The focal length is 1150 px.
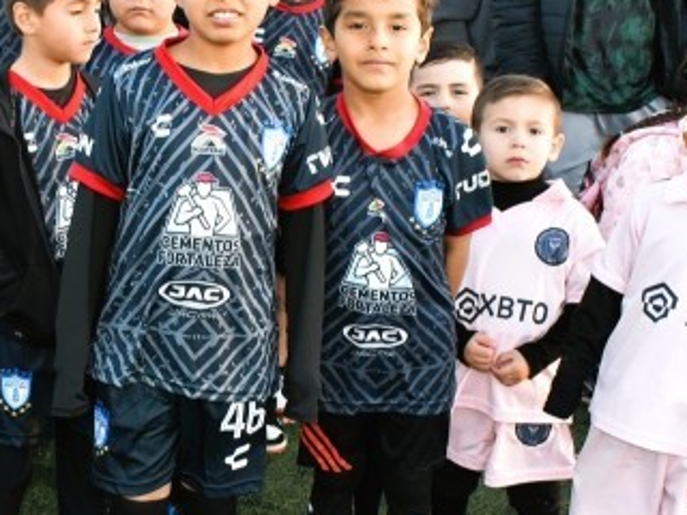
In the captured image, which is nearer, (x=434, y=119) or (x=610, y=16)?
(x=434, y=119)

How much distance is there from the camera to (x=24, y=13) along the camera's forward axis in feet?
8.69

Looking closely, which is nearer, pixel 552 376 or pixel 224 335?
pixel 224 335

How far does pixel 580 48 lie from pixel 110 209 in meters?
2.13

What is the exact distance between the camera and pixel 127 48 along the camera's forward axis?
3260mm

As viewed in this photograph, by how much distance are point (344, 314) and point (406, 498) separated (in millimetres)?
463

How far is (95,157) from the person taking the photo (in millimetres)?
2288

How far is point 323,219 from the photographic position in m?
2.45

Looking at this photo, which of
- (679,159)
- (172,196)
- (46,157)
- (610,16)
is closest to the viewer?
(172,196)

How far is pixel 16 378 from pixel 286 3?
1.67 metres

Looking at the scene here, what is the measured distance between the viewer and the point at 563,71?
13.0 ft

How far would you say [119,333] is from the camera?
232cm

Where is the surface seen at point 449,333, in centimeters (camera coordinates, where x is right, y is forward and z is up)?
(23, 267, -17)

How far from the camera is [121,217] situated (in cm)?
233

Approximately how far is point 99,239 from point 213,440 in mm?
486

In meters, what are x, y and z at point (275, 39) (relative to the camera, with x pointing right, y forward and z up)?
(-0.22, 3.73, 0.70)

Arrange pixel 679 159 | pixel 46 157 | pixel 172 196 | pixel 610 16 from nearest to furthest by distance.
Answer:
pixel 172 196 → pixel 46 157 → pixel 679 159 → pixel 610 16

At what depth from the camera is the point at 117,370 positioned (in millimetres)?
2322

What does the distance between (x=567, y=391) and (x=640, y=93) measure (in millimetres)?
1708

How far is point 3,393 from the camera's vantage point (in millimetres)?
2710

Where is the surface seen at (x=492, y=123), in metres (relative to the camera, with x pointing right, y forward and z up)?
(0.35, 2.89, 0.32)
